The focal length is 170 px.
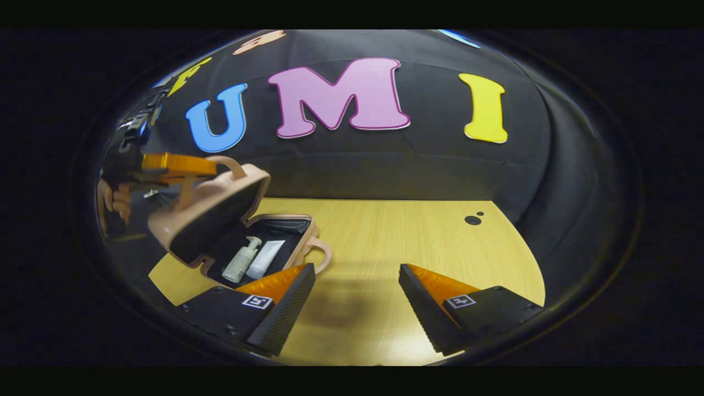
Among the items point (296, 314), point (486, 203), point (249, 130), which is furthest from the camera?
point (486, 203)

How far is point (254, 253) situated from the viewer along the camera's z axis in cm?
35.6

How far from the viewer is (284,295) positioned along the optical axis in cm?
8.4

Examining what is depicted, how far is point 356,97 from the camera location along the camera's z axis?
29.8 cm

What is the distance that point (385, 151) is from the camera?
1.358 ft

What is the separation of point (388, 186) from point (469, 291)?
18.37 inches

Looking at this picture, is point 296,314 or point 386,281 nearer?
point 296,314

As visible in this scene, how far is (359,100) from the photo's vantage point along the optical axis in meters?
0.303

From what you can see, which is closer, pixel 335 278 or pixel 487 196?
pixel 335 278

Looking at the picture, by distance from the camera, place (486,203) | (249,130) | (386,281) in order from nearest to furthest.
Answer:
1. (386,281)
2. (249,130)
3. (486,203)

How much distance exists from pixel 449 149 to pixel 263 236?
59.8 centimetres

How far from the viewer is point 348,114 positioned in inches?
13.30

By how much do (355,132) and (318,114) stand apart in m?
0.113

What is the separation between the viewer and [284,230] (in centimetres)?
43.4

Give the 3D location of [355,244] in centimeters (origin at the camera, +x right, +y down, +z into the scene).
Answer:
(0.6, 9.1, 39.8)

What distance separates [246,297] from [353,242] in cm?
34.6

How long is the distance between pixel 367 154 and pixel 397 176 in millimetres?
119

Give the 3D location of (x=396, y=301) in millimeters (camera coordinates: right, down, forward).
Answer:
(79, 183, 248)

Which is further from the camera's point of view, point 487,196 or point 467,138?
point 487,196

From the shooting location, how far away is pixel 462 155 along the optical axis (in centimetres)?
37.0

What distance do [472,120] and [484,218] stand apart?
0.350 metres

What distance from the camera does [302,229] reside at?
0.424m

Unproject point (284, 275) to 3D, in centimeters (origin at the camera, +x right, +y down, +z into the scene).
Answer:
(-5.5, 5.8, 11.5)
